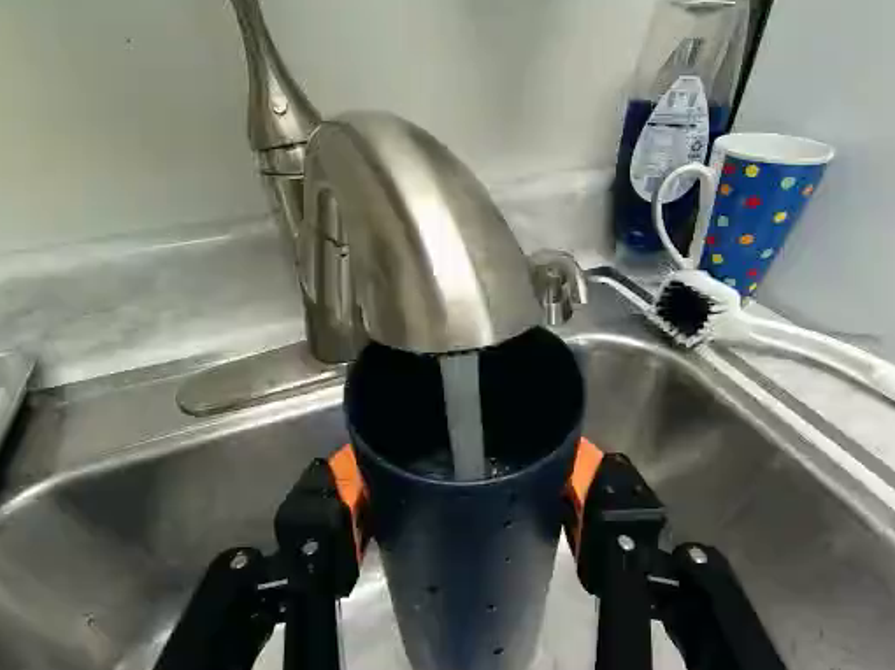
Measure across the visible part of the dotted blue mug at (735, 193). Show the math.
Actual size ~ 10.3 cm
Endpoints: (688, 165), (791, 228)
Size in pixels = sqrt((791 - 688)**2 + (228 - 165)**2) = 121 px
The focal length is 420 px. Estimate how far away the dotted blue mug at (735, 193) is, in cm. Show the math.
Distance from the camera = focal length * actual size / size in pixels = 420 * 10.3 / 121 = 35.8 cm
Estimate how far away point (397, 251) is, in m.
0.114
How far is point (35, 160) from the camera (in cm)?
29.6
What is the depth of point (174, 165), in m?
0.330
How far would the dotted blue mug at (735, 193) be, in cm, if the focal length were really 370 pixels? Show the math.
Distance from the camera = focal length * actual size / size in pixels = 370 * 10.3 / 121 = 31.5 cm
